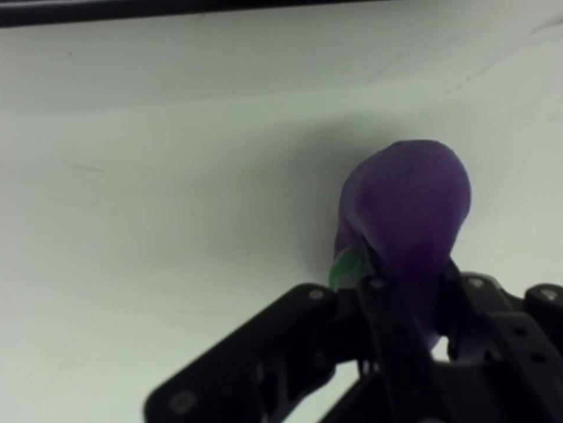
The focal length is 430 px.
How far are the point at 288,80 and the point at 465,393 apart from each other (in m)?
0.157

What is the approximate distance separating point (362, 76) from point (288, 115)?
0.040 metres

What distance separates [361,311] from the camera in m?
0.112

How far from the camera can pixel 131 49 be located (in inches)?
7.78

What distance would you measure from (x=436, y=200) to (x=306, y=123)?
0.086 meters

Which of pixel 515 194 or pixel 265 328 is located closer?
pixel 265 328

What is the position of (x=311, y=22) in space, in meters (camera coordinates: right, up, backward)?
(0.014, 0.087, -0.198)

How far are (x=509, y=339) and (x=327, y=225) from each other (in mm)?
126

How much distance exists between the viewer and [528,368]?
8.1 centimetres

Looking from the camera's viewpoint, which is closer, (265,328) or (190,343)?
(265,328)

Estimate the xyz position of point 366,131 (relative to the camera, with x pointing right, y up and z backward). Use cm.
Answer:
(4.1, 3.9, -20.6)

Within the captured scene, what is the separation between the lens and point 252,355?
9.7 cm

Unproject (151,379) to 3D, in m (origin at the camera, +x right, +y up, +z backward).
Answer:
(-0.064, -0.083, -0.219)

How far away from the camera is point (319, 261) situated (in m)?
0.214

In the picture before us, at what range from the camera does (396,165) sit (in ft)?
0.480

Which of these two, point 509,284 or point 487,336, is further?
point 509,284

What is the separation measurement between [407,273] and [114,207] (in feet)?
0.458

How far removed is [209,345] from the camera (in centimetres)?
21.8

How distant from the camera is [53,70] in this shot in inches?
7.79

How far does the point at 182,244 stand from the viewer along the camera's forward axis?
0.210 metres

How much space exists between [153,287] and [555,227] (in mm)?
208
